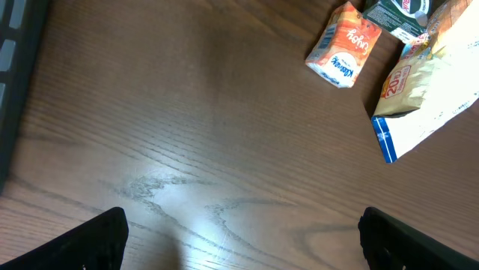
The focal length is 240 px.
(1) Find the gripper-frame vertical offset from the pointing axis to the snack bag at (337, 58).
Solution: 1.3 inches up
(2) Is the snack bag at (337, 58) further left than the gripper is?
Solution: no
